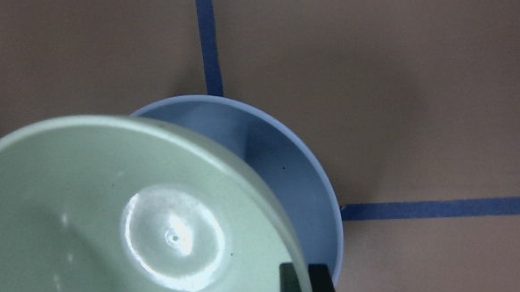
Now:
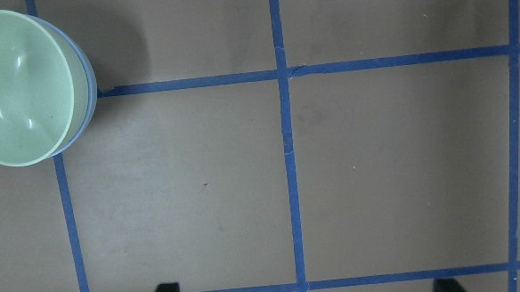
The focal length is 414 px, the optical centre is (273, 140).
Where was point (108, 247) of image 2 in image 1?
out of view
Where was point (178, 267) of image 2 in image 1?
out of view
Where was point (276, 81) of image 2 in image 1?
out of view
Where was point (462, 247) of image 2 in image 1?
out of view
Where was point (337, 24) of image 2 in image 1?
out of view
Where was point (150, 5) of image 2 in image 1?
[425, 64]
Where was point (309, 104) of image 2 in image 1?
out of view
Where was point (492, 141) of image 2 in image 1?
out of view
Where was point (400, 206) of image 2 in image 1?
out of view
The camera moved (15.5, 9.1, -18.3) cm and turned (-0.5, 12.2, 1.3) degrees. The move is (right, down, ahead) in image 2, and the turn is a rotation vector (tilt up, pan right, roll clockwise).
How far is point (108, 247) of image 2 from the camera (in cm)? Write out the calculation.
In image 1: out of view, so can't triangulate
Estimated depth ≈ 46.1 cm
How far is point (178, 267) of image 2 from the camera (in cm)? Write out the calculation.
In image 1: out of view, so can't triangulate
Estimated depth ≈ 46.5 cm
